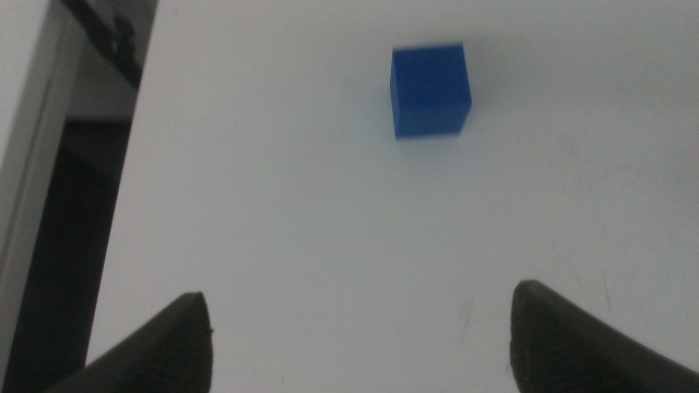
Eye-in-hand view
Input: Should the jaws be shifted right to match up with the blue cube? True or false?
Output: true
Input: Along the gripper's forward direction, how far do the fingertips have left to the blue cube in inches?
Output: 9.2 inches
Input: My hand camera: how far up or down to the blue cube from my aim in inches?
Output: 0.8 inches up
